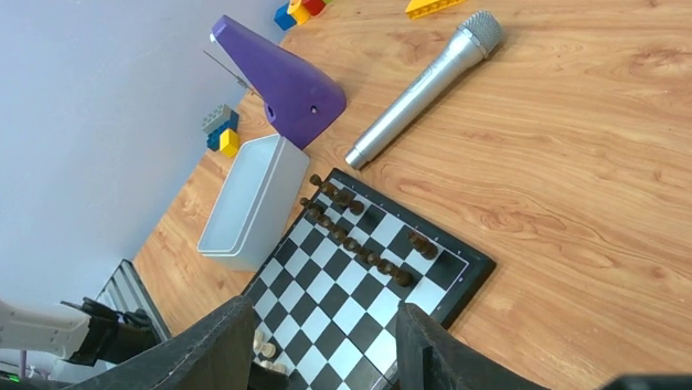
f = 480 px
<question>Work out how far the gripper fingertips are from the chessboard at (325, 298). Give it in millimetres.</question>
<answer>377</answer>
